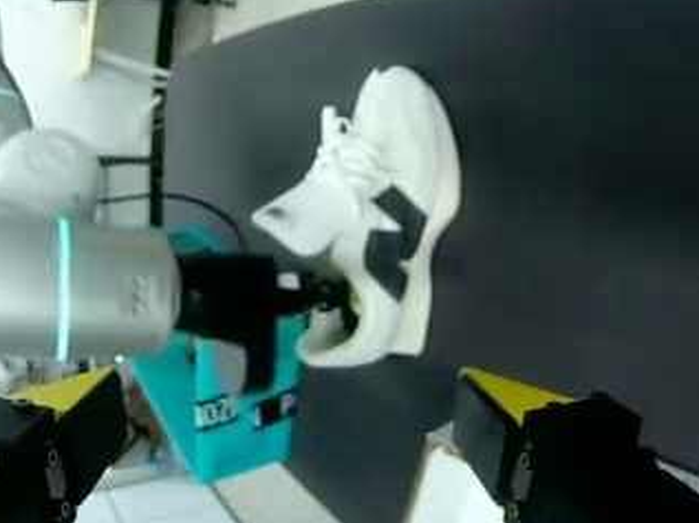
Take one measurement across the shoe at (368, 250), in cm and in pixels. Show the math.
True size ≈ 23.2 cm
Edge pixels: (342, 118), (389, 353)
Size in pixels = √((389 - 342)² + (353 - 118)²) = 240 px
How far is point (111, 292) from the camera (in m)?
0.274
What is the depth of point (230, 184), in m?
0.806
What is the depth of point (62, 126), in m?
2.887
